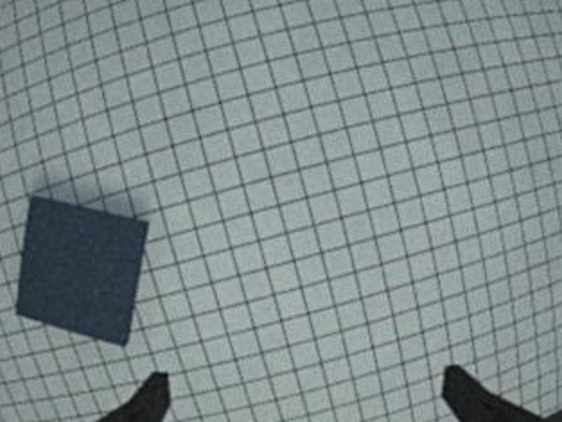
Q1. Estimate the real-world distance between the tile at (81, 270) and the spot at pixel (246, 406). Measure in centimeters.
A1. 11.0 cm

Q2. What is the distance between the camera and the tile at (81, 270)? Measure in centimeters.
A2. 20.5 cm

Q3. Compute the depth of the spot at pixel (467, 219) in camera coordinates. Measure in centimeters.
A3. 22.0 cm

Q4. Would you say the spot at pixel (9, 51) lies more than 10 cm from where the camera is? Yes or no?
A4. yes

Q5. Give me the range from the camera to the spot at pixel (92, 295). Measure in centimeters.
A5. 20.6 cm

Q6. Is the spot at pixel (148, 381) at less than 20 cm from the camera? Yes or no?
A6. yes

